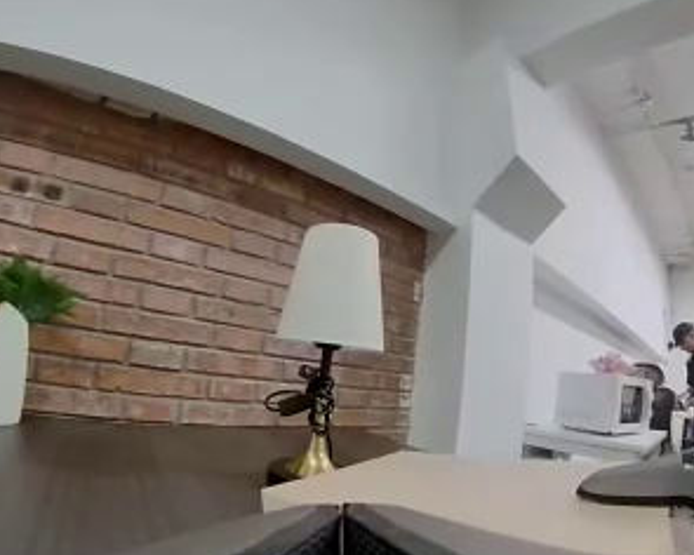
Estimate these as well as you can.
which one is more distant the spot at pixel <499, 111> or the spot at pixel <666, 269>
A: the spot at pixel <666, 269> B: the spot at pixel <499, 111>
A
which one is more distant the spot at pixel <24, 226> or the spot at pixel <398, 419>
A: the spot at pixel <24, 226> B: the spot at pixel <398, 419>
B
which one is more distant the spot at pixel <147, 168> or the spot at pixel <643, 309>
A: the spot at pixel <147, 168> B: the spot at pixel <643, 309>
B
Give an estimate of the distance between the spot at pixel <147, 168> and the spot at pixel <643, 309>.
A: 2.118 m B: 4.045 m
B
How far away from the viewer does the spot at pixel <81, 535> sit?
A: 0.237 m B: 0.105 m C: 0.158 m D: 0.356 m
A
